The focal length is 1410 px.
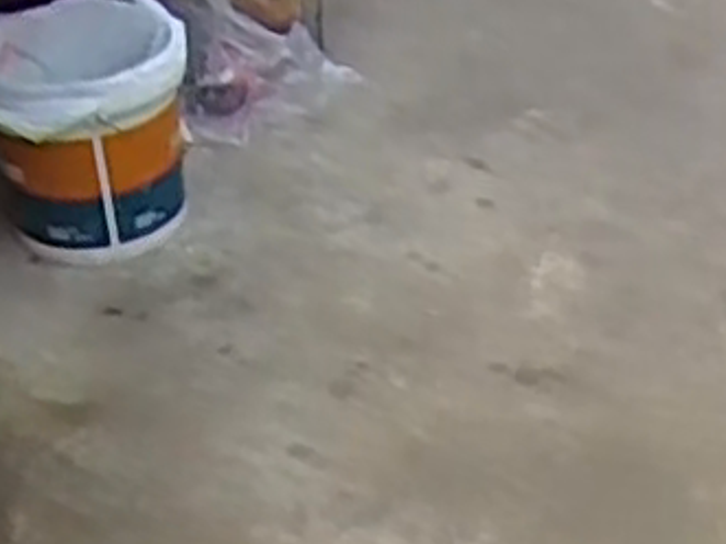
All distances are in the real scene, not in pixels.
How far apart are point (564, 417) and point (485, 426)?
0.09 m

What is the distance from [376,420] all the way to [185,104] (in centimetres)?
71.6

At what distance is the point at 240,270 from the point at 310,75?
1.456 feet

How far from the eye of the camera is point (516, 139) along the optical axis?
2022mm

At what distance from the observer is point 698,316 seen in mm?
1645

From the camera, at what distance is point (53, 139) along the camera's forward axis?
1.74 m

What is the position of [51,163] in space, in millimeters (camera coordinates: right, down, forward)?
(-380, -132, 1761)

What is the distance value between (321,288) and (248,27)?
0.60 metres

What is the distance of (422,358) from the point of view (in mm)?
1591

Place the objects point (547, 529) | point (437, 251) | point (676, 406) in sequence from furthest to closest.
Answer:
point (437, 251) → point (676, 406) → point (547, 529)

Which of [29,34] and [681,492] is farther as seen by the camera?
[29,34]

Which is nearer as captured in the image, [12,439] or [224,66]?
[12,439]

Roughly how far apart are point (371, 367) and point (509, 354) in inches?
6.27

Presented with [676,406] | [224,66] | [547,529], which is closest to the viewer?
[547,529]

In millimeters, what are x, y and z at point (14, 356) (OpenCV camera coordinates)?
(-406, 99, 1675)

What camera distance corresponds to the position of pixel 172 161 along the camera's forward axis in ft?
6.18

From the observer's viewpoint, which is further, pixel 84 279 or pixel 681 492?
pixel 84 279

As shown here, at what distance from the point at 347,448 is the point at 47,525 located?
314mm

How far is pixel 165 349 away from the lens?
1.66m

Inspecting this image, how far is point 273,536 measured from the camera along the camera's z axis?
1.40 meters

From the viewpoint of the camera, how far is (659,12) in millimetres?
2428

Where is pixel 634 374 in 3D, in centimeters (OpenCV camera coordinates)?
(30.3, 11.4, 155.1)

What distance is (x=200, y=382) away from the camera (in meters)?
1.61
